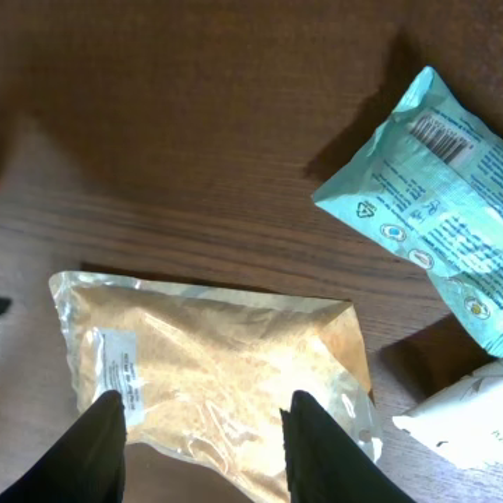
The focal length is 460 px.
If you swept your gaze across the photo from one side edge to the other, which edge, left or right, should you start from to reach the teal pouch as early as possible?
Right
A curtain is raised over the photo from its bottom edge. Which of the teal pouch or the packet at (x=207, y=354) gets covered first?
The packet
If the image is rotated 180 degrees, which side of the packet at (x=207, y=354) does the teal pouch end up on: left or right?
Left
